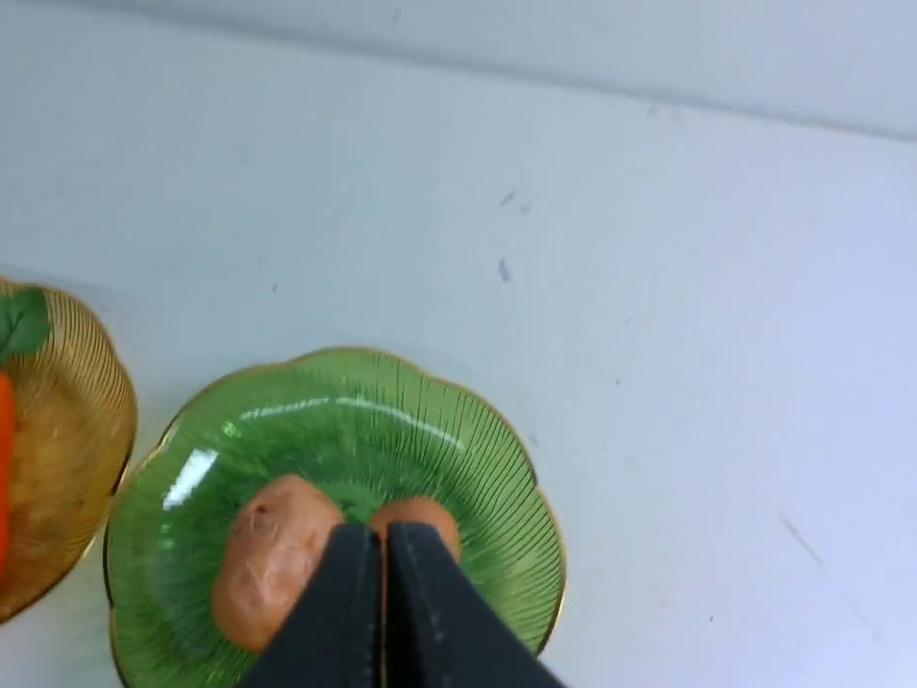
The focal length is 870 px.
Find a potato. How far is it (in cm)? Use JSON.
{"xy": [287, 520], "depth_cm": 43.2}
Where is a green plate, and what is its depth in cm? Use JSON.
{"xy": [338, 416], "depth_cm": 52.4}
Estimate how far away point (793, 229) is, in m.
0.632
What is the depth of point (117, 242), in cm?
60.4
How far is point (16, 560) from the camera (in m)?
0.472
